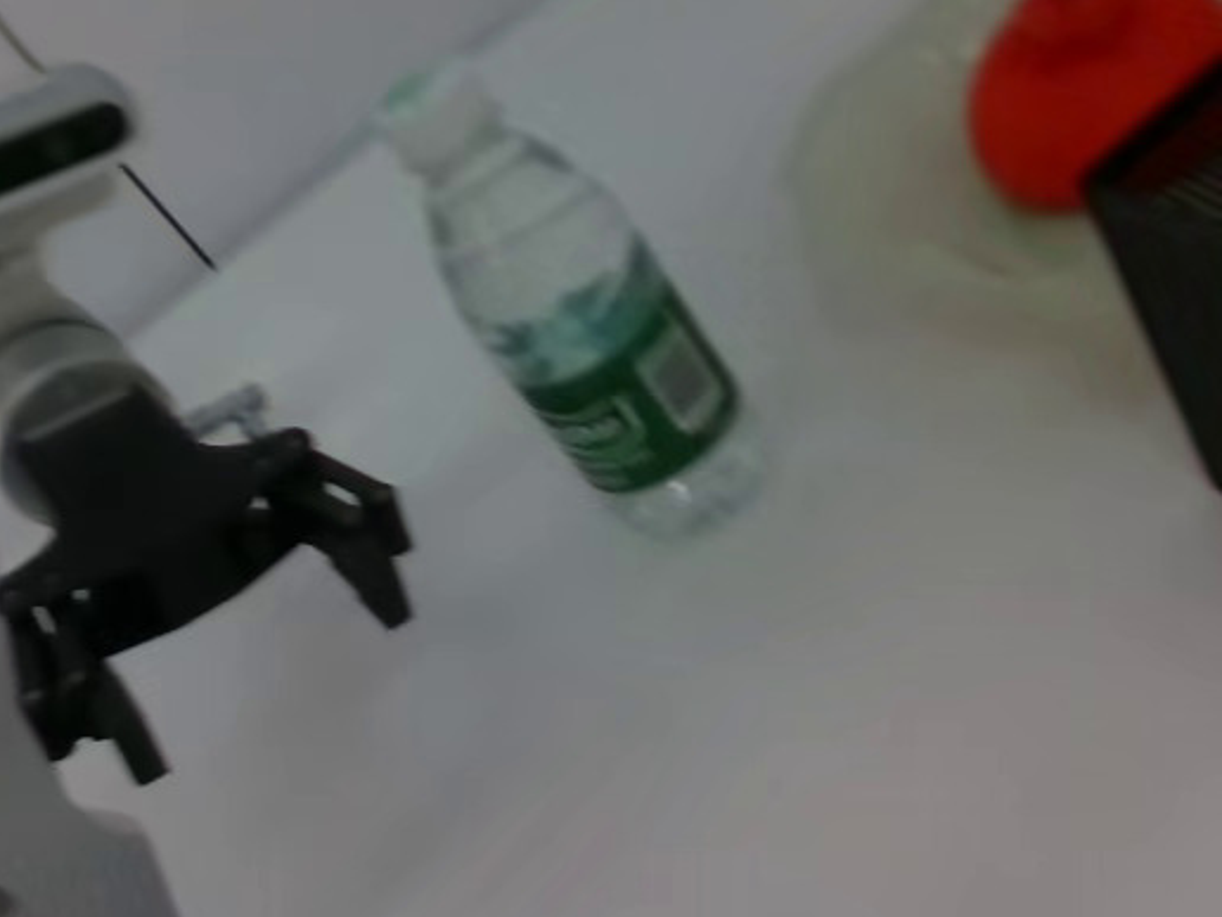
width (the bottle): 60 mm
sensor-to-bottle distance: 434 mm
